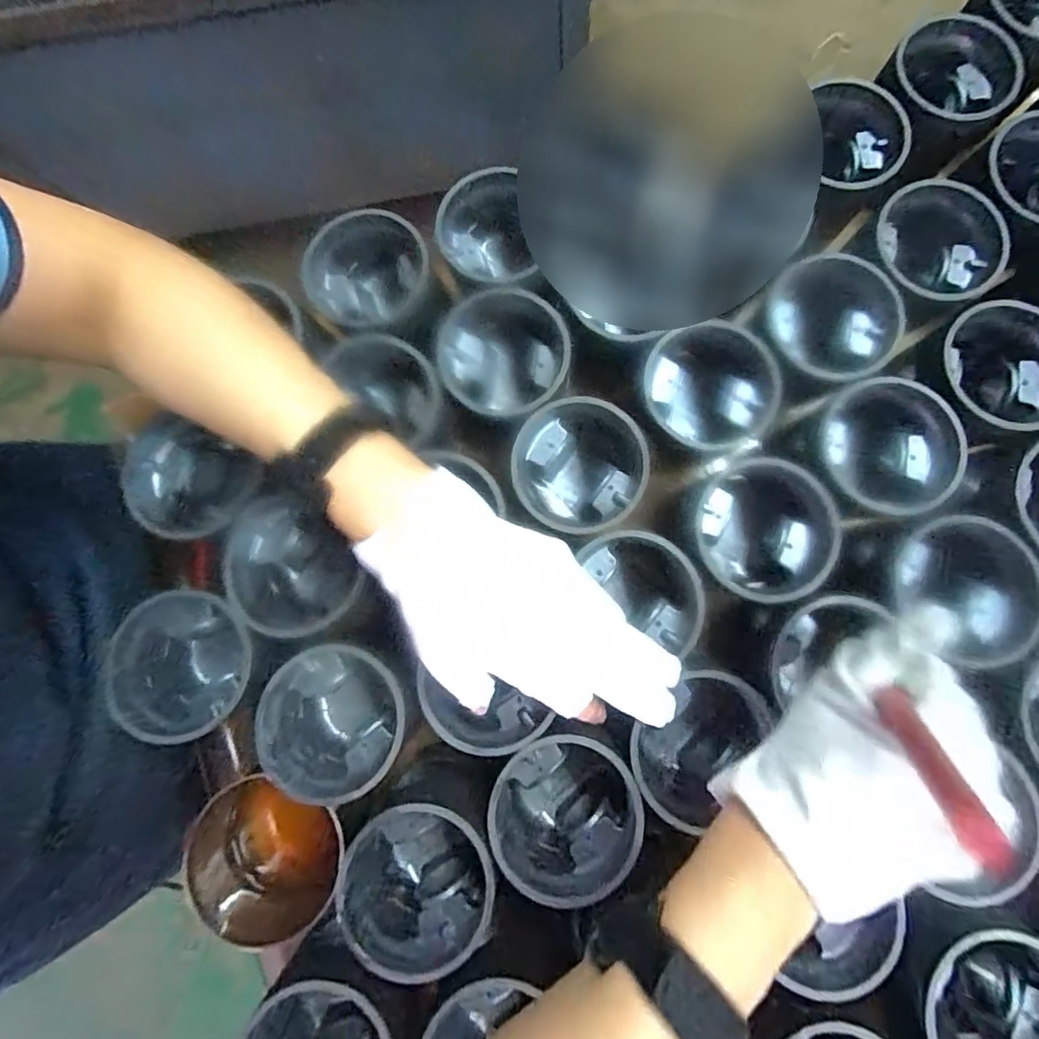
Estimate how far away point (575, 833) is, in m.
0.313
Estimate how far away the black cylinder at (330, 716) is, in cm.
35.8
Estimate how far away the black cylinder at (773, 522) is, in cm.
37.7
